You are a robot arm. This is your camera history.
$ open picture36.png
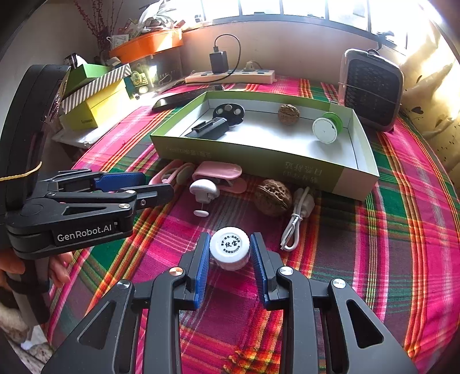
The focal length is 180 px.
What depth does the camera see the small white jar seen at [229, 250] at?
About 11 cm from the camera.

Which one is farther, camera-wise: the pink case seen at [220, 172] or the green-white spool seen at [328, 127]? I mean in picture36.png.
The green-white spool is further away.

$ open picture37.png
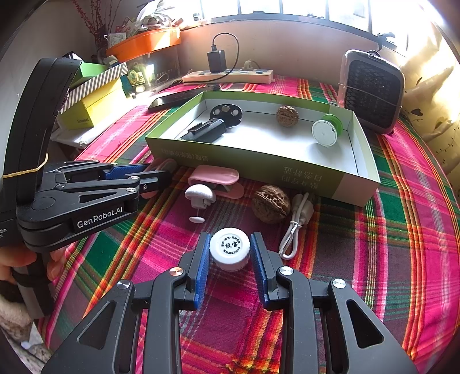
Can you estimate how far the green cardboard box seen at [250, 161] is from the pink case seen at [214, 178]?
Around 3 cm, point to point.

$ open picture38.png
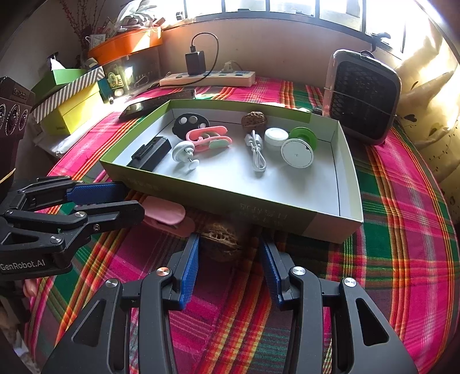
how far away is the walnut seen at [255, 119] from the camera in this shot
Roughly 20 cm.

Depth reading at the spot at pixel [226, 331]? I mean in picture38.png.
Depth: 9 cm.

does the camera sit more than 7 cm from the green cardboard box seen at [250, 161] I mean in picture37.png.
Yep.

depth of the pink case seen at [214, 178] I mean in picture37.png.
It's 15 cm away.

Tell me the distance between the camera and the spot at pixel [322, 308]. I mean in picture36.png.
6 cm from the camera.

